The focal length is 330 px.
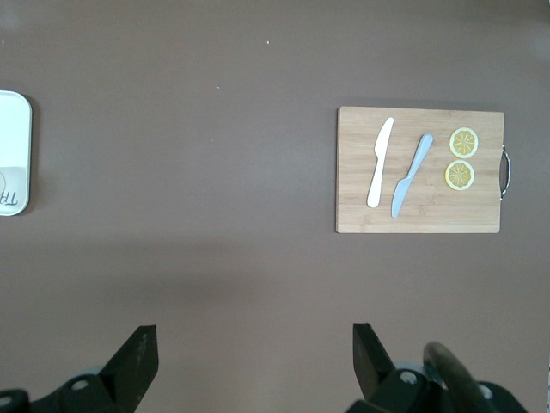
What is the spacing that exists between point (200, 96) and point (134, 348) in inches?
22.12

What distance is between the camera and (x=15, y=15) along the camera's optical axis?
587mm

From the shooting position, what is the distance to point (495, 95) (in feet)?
2.16

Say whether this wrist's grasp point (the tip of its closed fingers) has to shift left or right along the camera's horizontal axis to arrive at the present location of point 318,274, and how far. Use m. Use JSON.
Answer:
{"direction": "right", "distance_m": 0.091}

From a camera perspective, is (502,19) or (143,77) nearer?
(143,77)

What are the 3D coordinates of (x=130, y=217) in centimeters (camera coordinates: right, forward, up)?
(-27.3, 61.6, -1.7)

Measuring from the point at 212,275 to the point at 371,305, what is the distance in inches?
12.49

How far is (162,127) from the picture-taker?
24.17 inches

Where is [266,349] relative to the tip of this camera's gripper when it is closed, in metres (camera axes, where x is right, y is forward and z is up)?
(-0.009, 0.482, -0.216)

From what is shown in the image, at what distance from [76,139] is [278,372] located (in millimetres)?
581

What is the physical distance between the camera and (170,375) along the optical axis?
2.079 ft

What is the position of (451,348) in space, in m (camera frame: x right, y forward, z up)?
(0.357, 0.674, -0.286)

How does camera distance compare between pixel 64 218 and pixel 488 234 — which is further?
pixel 488 234

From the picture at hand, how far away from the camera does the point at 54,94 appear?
1.958ft

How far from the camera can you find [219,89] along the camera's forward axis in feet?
2.03

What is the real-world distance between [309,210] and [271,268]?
13.4 centimetres

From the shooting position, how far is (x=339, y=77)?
635 millimetres

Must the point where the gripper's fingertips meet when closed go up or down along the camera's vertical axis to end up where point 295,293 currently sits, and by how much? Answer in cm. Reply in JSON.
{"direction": "down", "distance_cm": 10.7}

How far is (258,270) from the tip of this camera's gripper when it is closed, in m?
0.48

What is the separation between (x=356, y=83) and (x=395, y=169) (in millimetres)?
182

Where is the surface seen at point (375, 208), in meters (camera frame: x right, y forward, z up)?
(0.189, 0.641, -0.001)

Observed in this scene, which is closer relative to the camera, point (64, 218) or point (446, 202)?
point (64, 218)

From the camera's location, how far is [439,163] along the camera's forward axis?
64.8 centimetres

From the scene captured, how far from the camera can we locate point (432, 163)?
647 mm

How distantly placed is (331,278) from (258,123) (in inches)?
12.95
